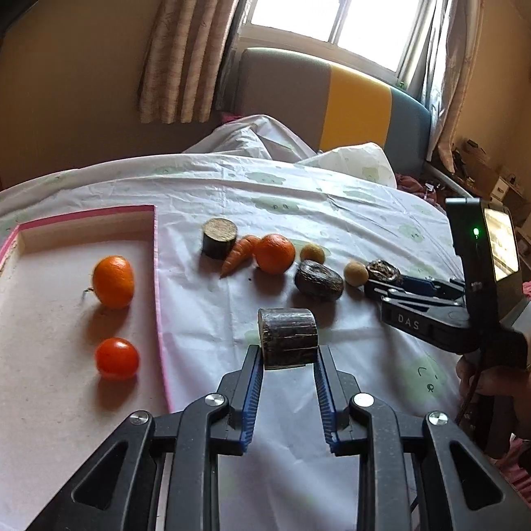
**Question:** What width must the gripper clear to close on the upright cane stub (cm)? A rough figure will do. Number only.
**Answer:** 3

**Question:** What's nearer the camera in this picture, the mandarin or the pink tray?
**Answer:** mandarin

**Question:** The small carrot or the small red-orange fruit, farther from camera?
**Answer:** small carrot

